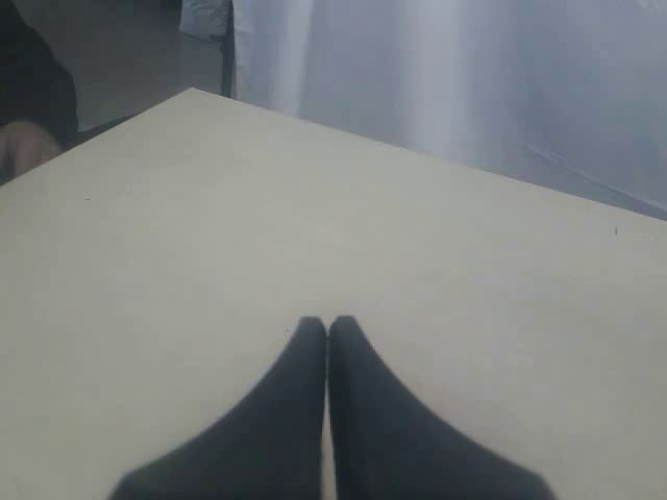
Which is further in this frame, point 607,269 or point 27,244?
point 607,269

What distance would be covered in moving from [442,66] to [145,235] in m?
0.513

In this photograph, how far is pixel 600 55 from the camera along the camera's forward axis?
0.670m

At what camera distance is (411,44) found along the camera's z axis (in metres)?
0.749

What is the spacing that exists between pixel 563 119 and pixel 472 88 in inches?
5.18

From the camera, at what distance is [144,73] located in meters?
1.026

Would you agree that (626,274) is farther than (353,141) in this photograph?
No

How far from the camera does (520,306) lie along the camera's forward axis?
0.442 m

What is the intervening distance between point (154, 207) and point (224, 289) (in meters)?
0.118

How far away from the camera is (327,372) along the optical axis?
91mm

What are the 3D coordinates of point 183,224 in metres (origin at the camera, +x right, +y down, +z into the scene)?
(-0.126, -0.002, 0.439)

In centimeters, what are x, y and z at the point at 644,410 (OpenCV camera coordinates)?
(22.4, 13.2, 37.1)

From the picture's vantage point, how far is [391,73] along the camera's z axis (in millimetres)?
776

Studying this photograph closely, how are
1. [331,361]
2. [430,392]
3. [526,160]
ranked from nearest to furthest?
[331,361] < [430,392] < [526,160]

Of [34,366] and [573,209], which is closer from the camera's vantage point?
[34,366]

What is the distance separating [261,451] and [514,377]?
0.350 meters

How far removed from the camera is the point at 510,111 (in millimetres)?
741

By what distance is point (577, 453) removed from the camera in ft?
1.081

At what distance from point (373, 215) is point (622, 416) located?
266 mm

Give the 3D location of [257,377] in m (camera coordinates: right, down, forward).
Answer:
(-0.047, 0.095, 0.326)

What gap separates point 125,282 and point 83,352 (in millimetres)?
66

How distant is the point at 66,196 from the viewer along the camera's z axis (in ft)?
1.433

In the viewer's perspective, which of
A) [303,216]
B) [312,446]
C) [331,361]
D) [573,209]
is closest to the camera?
[312,446]
